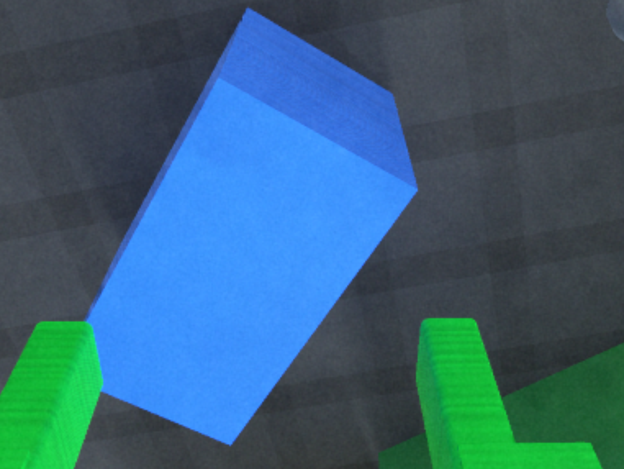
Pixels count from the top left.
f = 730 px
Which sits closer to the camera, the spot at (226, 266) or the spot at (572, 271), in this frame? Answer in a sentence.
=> For the spot at (226, 266) versus the spot at (572, 271), closer to the camera is the spot at (226, 266).
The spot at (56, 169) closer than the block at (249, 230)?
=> No
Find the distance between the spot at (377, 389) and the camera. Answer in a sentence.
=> Relative to the camera, the spot at (377, 389) sits at a depth of 262 mm.
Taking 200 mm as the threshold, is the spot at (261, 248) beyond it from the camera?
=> No
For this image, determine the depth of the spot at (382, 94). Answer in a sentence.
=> The z-distance from the camera to the spot at (382, 94) is 201 mm.
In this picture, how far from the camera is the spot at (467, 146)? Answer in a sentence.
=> The distance from the camera to the spot at (467, 146) is 216 mm.
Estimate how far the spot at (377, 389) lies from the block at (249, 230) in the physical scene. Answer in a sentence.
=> The block at (249, 230) and the spot at (377, 389) are 124 mm apart.
